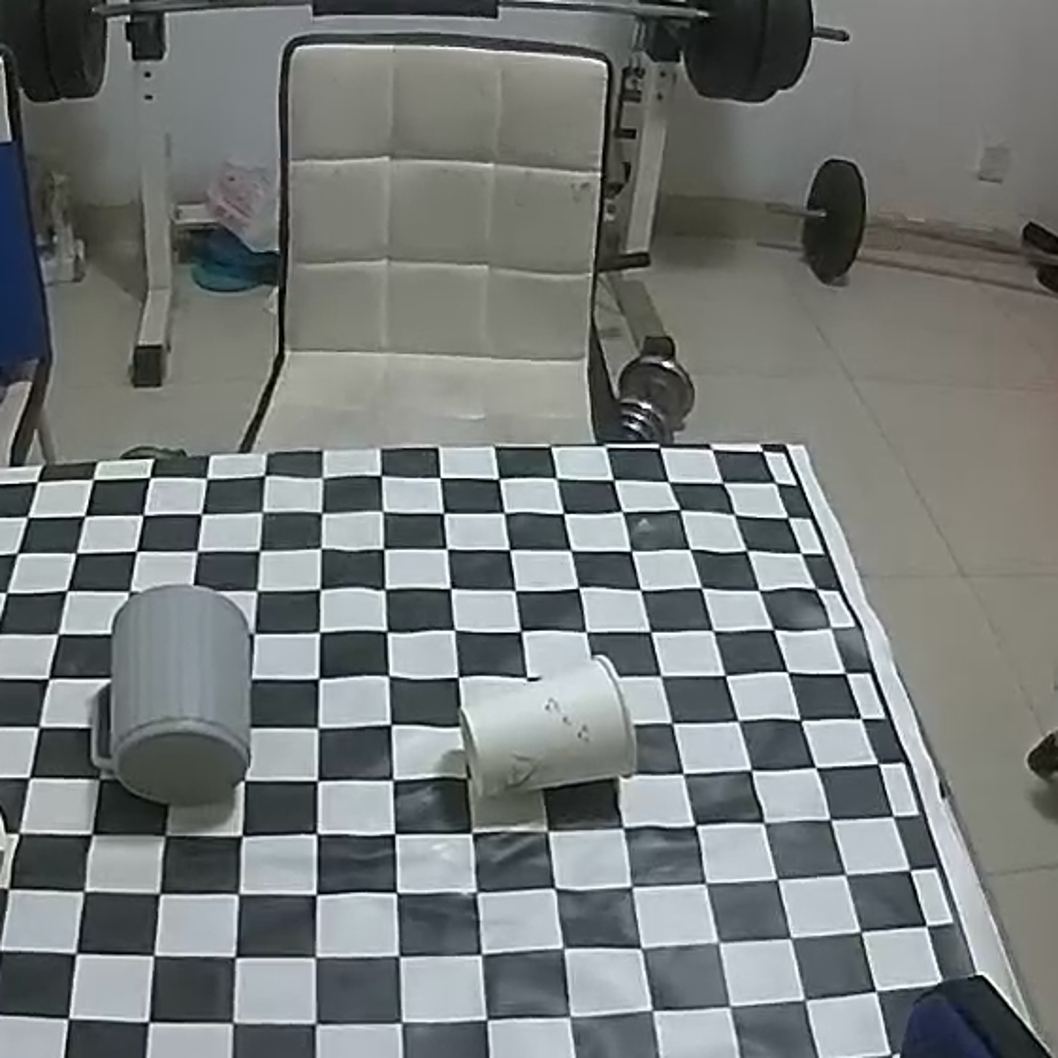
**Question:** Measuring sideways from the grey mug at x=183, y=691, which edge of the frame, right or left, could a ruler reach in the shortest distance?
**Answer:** left

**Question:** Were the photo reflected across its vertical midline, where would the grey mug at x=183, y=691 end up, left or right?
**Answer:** right

